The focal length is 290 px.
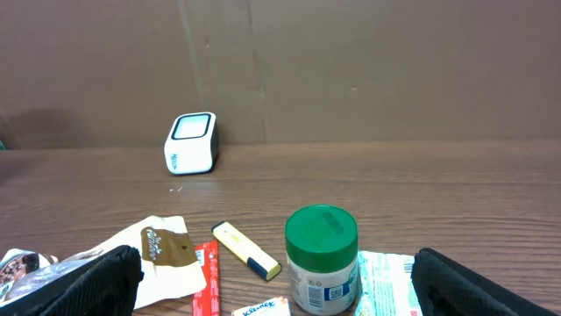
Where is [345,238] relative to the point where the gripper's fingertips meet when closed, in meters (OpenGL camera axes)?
(0.057, -0.033, -0.141)

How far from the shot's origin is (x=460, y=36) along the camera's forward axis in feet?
1.619

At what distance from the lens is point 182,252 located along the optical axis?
1.133 ft

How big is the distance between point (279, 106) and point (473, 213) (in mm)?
398

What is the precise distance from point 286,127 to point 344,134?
0.127m

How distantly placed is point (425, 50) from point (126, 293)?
1.904ft

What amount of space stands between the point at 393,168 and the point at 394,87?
0.548ft

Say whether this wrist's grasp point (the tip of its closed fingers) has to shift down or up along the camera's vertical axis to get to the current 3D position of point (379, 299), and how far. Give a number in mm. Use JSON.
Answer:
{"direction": "down", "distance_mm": 96}

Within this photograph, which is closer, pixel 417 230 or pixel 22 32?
pixel 417 230

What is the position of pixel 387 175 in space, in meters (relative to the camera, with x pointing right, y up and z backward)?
(0.186, -0.031, -0.479)

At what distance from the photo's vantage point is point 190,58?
60.7 centimetres

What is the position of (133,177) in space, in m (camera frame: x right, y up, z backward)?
(-0.290, -0.042, -0.569)

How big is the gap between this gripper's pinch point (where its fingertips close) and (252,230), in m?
0.301

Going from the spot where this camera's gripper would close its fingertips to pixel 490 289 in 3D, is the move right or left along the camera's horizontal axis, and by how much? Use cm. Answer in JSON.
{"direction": "right", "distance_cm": 4.9}

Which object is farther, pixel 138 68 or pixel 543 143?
pixel 138 68

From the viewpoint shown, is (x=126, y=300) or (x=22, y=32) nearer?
(x=126, y=300)

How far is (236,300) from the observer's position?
0.291m

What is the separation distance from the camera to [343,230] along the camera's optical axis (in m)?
0.245

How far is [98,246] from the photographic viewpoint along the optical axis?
14.45 inches

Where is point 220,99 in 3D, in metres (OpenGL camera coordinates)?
(-0.128, 0.128, -0.635)

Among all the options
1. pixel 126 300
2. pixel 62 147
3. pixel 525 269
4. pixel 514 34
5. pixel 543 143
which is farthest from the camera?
pixel 62 147

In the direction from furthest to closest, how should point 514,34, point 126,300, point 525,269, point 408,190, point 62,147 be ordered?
point 62,147, point 514,34, point 408,190, point 525,269, point 126,300

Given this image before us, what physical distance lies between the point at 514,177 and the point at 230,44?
1.795 ft

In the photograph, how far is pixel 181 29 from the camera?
584 mm

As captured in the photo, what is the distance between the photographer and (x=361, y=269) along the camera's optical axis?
29.0 cm

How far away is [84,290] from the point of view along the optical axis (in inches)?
2.73

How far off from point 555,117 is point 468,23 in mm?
244
